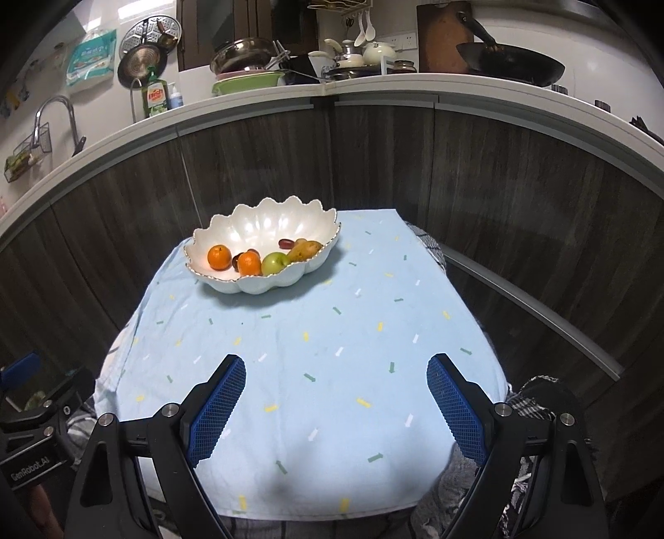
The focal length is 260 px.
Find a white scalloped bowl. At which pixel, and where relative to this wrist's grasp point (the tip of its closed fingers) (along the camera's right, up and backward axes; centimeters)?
[266,224], offset (-15.0, 16.5, -39.0)

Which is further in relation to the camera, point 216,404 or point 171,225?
point 171,225

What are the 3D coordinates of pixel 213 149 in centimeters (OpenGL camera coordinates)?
(-30.8, 34.2, -52.6)

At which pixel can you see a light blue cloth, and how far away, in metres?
(316, 332), 0.326 metres

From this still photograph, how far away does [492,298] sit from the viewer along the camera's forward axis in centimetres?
48.5

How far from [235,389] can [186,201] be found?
2.051 feet

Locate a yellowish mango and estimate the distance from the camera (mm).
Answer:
(305,250), 384 mm

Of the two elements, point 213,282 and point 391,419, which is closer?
point 391,419

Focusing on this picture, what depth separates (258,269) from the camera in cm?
39.6

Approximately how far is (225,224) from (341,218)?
0.26 meters

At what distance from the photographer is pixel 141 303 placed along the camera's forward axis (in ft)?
1.21

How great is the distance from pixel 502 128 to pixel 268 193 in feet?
2.01

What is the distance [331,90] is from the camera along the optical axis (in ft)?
1.83

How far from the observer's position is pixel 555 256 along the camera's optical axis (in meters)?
0.33

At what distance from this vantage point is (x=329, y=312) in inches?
13.81

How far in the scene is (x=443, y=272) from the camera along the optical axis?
39.3 cm

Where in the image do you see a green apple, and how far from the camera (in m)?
[275, 262], 0.374 m

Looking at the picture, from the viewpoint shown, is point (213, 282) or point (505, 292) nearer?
point (213, 282)

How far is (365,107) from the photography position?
1.728 feet

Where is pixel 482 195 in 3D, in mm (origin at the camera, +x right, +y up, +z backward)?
(277, 171, -409)

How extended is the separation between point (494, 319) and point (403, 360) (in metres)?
0.36
